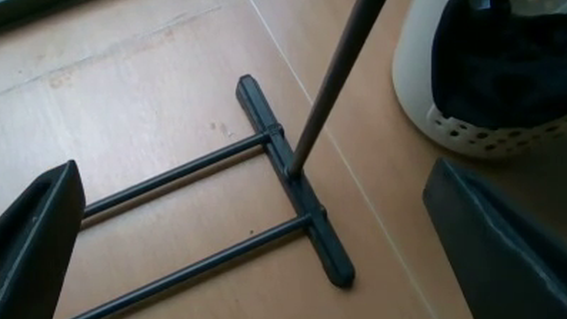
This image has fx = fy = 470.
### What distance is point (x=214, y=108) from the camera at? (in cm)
90.1 cm

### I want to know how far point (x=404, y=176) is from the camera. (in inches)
35.4 in

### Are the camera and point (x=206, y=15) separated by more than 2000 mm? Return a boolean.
False

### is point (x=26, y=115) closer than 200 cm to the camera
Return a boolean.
True

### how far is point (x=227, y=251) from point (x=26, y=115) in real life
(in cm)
46.5 cm

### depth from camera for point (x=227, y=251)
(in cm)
78.3 cm

